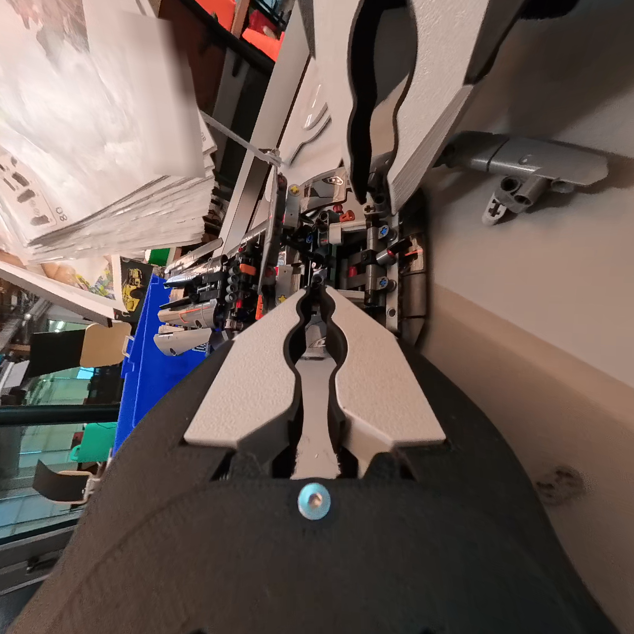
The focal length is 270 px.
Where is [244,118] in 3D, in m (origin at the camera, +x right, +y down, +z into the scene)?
(-0.294, -0.810, 1.083)

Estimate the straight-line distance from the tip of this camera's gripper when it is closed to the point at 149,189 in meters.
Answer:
0.131

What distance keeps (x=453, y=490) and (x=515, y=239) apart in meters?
0.110

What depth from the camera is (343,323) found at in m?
0.103

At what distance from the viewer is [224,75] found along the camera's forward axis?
3.235 ft

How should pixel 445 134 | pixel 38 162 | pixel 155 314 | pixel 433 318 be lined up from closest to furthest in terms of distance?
pixel 445 134
pixel 433 318
pixel 38 162
pixel 155 314

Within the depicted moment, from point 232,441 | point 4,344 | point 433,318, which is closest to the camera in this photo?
point 232,441

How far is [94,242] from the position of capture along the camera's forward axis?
0.705 feet

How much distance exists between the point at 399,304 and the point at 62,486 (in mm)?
3210

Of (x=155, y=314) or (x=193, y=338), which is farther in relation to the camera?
(x=155, y=314)

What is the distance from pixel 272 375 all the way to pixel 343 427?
2.6 cm

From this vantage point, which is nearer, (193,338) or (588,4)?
(588,4)

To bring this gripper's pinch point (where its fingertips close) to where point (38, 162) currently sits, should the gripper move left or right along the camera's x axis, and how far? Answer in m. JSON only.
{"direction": "left", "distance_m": 0.195}

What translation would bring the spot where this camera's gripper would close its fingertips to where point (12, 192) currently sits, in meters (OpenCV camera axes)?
(-0.230, -0.079, 0.049)

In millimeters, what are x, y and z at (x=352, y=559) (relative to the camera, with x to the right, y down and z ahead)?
(6, 39, 42)

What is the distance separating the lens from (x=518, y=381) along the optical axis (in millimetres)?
106

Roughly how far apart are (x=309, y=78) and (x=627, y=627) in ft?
1.477

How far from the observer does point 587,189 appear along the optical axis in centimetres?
10.0

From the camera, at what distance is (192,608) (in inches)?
1.49

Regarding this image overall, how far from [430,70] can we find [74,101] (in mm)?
197

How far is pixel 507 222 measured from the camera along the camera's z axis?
12.1 centimetres

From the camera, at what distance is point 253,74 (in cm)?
104.1

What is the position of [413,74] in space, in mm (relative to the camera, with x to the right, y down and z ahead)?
(34, -85, 94)

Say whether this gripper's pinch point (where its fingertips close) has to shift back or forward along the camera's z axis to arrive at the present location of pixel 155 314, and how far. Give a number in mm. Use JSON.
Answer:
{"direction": "forward", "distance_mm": 216}

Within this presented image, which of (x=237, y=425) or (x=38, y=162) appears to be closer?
(x=237, y=425)

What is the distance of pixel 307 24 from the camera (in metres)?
0.108

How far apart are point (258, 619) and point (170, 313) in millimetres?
273
